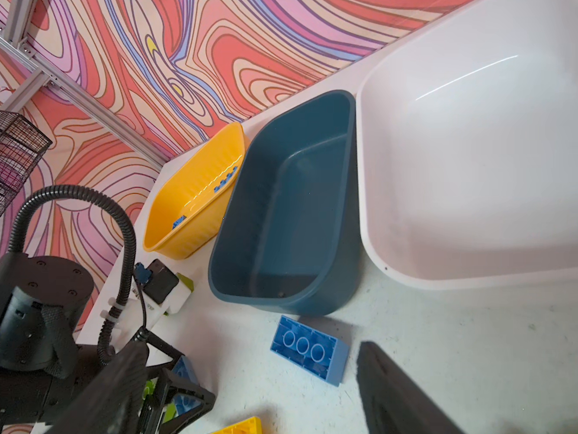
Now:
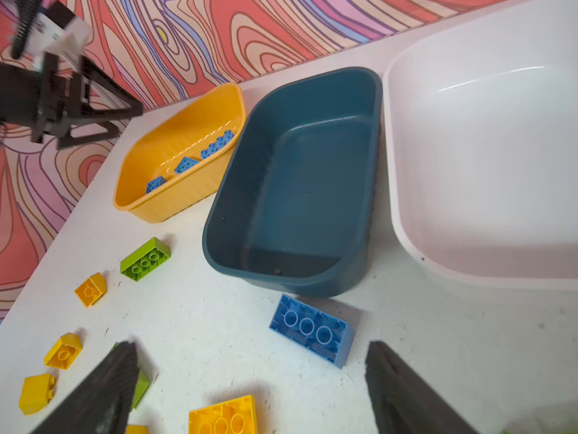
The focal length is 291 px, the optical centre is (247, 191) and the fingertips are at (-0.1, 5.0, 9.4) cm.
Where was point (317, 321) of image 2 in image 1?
[312, 340]
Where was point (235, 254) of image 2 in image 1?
[242, 282]
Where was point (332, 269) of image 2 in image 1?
[311, 286]
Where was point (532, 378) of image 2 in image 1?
[523, 382]
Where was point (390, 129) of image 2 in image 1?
[361, 145]
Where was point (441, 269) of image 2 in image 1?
[402, 277]
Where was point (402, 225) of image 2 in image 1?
[369, 237]
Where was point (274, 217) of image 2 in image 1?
[278, 242]
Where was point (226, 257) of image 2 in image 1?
[231, 285]
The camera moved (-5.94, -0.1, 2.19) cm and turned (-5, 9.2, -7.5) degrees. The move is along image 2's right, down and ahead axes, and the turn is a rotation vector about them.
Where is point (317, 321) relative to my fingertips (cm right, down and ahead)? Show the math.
In image 1: (312, 340)
Lens distortion: small
With the camera's turn undone = (312, 340) rotated by (5, -9.2, 7.5) degrees = (246, 311)
Parallax in x = 246 − 317 = -71 px
Pixels from centre = 246 − 247 = -1 px
Depth = (focal length × move right − pixels from centre × move ahead) ÷ parallax = (291 × (-5.94) − (-1) × 2.19) ÷ (-71) = (-1728.54 − (-2.19)) ÷ (-71) = -1726.35 ÷ (-71) = 24.3 cm
Right of the camera ≈ 5.9 cm
Down from the camera ≈ 10.2 cm
From the fingertips = (right, down, depth) − fingertips = (5.9, 10.2, 24.3) − (-0.1, 5.0, 9.4) = (6.0, 5.2, 14.9) cm
Would the fingertips close on that exact spot? no
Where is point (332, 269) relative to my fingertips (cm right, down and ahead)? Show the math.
In image 1: (311, 286)
Lens distortion: small
With the camera's turn undone = (311, 286) rotated by (5, -9.2, 7.5) degrees = (252, 261)
Parallax in x = 252 − 332 = -80 px
Pixels from centre = 252 − 247 = 5 px
Depth = (focal length × move right − pixels from centre × move ahead) ÷ parallax = (291 × (-5.94) − 5 × 2.19) ÷ (-80) = (-1728.54 − 10.95) ÷ (-80) = -1739.49 ÷ (-80) = 21.7 cm
Right of the camera ≈ 6.4 cm
Down from the camera ≈ 5.5 cm
From the fingertips = (right, down, depth) − fingertips = (6.4, 5.5, 21.7) − (-0.1, 5.0, 9.4) = (6.5, 0.5, 12.3) cm
Would the fingertips close on that exact spot? no
